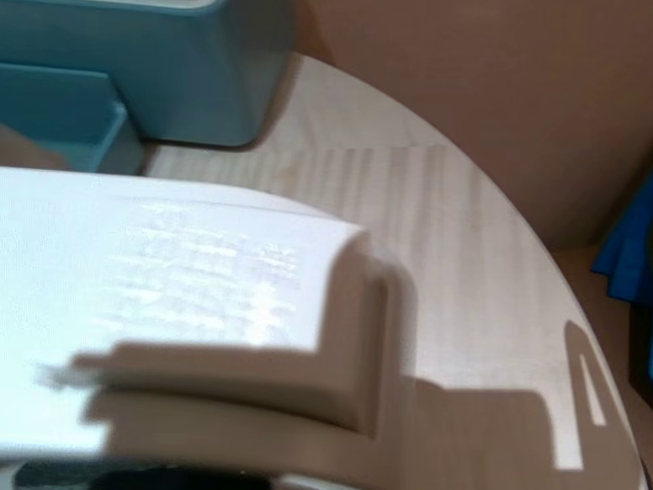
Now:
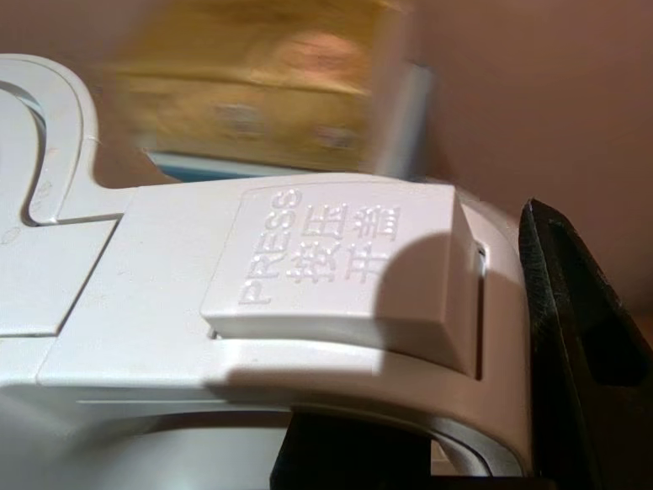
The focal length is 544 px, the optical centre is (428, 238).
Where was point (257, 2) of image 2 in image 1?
out of view
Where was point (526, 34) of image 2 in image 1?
out of view
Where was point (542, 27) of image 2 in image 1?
out of view
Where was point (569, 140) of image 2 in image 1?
[468, 24]
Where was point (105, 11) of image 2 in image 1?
out of view
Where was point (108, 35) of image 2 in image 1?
out of view
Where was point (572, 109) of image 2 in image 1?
out of view
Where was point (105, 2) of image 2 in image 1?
out of view
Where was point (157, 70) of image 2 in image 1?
out of view
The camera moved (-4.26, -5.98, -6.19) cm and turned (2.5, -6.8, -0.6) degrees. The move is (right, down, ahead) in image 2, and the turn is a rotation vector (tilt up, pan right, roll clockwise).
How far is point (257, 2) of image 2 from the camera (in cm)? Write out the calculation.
In image 1: out of view, so can't triangulate
Depth by eye ≈ 29.2 cm
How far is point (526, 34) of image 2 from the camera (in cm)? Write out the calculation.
In image 1: out of view, so can't triangulate
Depth by eye ≈ 39.6 cm
